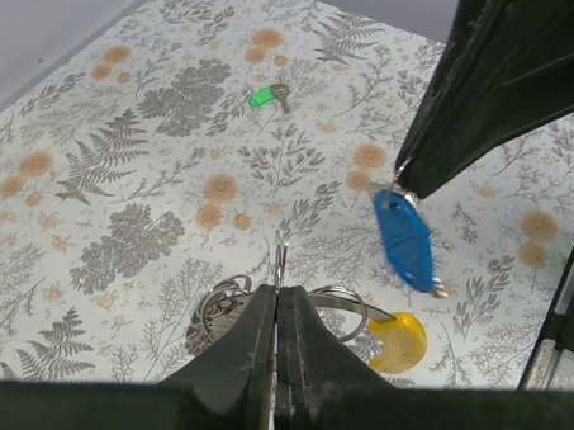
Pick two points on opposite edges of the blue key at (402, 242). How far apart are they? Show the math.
Physical size ≈ 1.6 cm
Endpoints: (382, 248), (430, 235)
Size in pixels = √((430 - 382)² + (248 - 235)²) = 50 px
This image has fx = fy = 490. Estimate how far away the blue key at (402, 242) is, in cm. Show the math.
Distance = focal length · physical size / size in pixels = 490 · 1.6 / 50 = 15.7 cm
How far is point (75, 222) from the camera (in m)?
0.557
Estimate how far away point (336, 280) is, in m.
0.506
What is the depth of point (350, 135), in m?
0.614
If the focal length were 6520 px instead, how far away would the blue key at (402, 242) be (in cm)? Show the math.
Distance = focal length · physical size / size in pixels = 6520 · 1.6 / 50 = 208.6 cm
